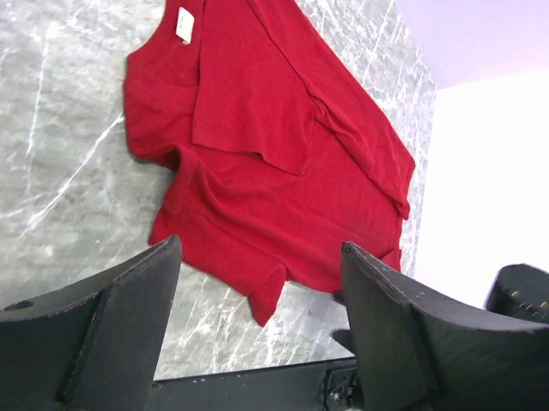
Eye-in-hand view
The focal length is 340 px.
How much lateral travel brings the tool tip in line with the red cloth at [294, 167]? 1.2 inches to the right.
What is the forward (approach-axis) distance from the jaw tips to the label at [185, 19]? 10.0 inches.
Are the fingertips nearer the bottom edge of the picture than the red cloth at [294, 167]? Yes.
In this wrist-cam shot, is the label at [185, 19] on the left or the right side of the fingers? Left.
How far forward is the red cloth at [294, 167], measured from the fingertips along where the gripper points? 9.5 inches.
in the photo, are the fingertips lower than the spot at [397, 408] No.
